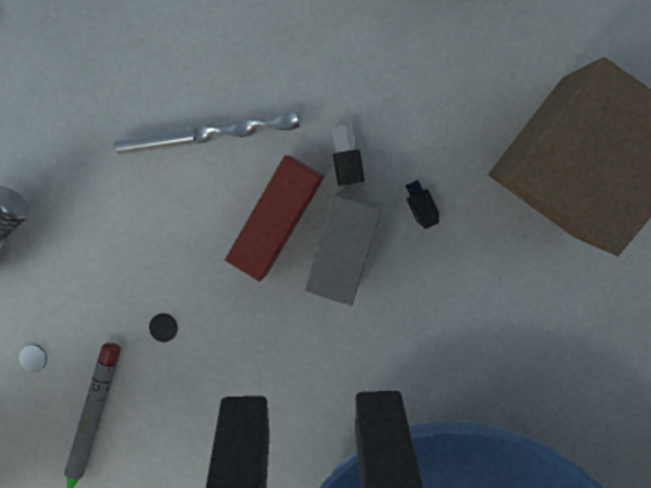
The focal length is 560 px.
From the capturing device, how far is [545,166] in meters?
0.256

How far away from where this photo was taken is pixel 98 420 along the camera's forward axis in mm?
365

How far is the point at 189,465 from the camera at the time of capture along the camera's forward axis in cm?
37.1

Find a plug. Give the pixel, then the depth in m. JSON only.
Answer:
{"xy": [422, 205], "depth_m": 0.322}

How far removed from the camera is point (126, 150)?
336 millimetres

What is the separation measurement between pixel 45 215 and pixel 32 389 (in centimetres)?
11.7

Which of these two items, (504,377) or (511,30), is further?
(504,377)

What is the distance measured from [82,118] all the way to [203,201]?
0.305 feet

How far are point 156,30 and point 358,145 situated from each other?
0.462 feet

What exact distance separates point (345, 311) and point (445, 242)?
7.3 cm

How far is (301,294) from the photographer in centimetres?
34.6

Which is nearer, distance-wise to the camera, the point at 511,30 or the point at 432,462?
the point at 511,30

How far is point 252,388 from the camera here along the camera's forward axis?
1.175 ft

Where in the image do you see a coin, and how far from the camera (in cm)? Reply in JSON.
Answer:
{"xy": [163, 327], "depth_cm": 35.7}

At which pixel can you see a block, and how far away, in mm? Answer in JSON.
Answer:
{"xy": [273, 218], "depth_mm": 319}

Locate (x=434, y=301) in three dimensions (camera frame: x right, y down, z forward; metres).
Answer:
(0.064, 0.034, 0.336)

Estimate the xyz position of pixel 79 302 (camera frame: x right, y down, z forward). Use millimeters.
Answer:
(-158, 37, 364)

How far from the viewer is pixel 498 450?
330 mm

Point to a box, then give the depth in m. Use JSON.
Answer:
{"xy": [601, 155], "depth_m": 0.253}

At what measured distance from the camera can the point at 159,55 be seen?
0.335 m
